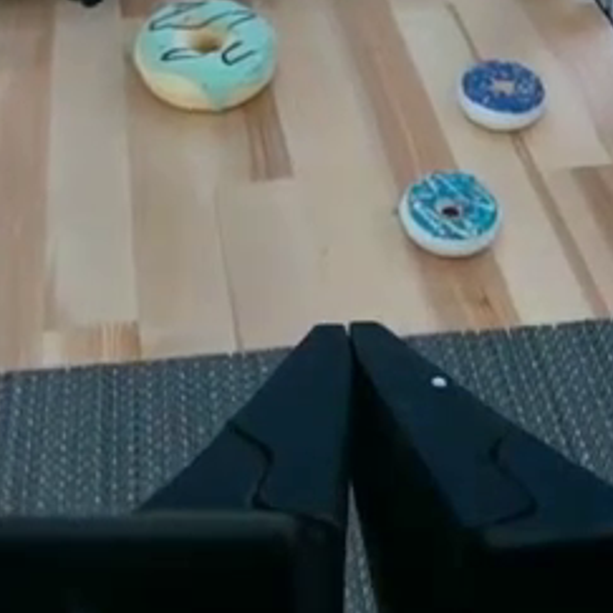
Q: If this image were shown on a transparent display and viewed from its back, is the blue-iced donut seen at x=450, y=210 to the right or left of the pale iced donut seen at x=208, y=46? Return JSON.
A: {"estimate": "left"}
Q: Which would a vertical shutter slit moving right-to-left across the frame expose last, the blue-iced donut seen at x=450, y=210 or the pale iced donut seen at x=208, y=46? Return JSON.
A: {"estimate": "the pale iced donut"}
